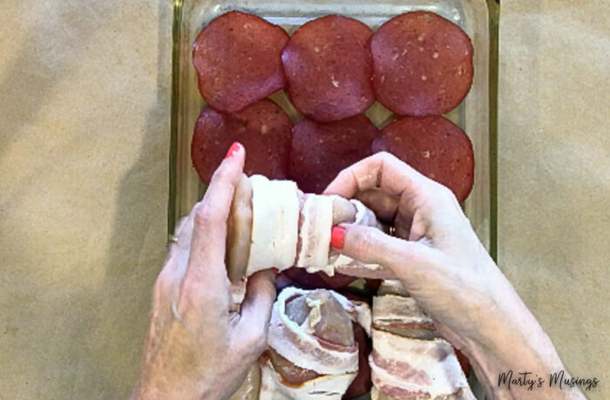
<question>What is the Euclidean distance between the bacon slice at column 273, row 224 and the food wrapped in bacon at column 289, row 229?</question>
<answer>approximately 0.010 metres</answer>
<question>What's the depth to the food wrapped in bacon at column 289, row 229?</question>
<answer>approximately 0.562 metres</answer>
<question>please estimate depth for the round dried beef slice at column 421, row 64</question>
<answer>approximately 0.682 metres</answer>
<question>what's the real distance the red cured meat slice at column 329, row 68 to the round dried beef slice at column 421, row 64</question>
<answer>approximately 0.065 metres</answer>
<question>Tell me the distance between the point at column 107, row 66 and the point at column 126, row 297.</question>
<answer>approximately 0.177 metres</answer>
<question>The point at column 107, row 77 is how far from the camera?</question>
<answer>approximately 0.744 metres</answer>
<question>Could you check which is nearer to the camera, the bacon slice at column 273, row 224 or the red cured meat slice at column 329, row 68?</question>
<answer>the bacon slice</answer>
